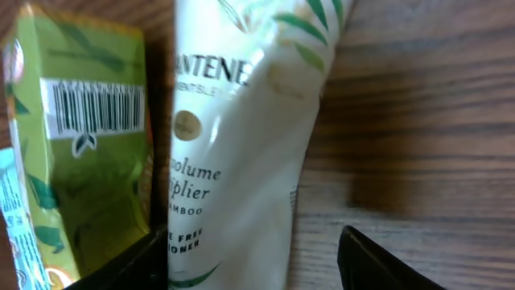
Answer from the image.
- Up or down in image to aim the fingers at the packet near (x=256, y=44): Up.
- estimated depth of the packet near (x=256, y=44): 67 millimeters.
